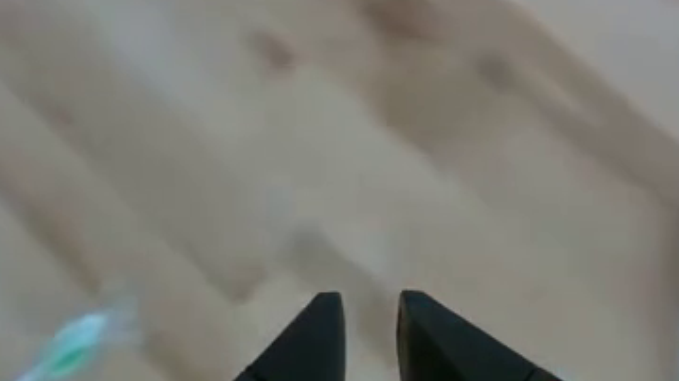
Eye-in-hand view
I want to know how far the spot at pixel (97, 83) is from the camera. Roughly 25.8 centimeters.
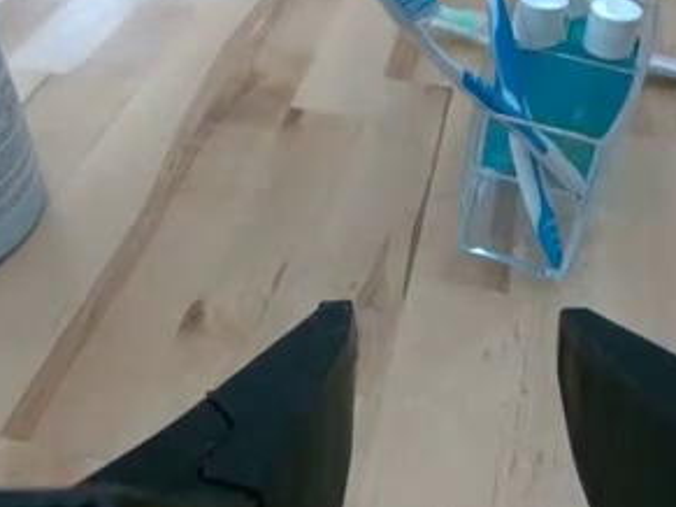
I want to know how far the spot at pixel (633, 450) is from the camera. Roughly 8.0 centimeters.
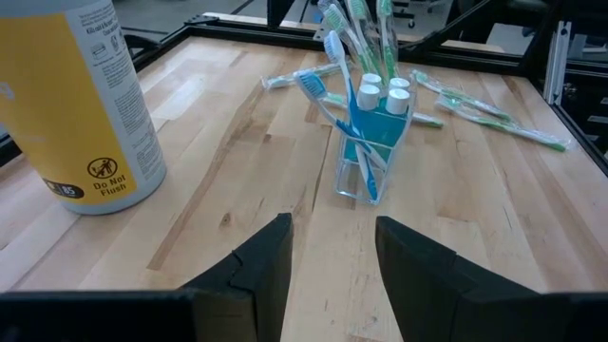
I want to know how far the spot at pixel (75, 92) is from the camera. Roughly 23.1 centimeters.
